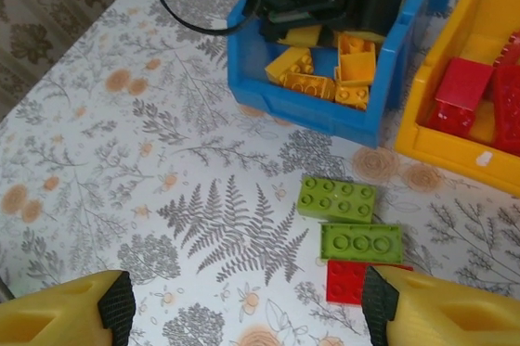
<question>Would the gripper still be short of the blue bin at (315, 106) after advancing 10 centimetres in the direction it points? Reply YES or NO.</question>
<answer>YES</answer>
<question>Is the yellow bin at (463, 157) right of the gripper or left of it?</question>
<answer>right</answer>
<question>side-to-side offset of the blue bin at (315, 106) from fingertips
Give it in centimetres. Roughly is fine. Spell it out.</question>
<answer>right six centimetres</answer>
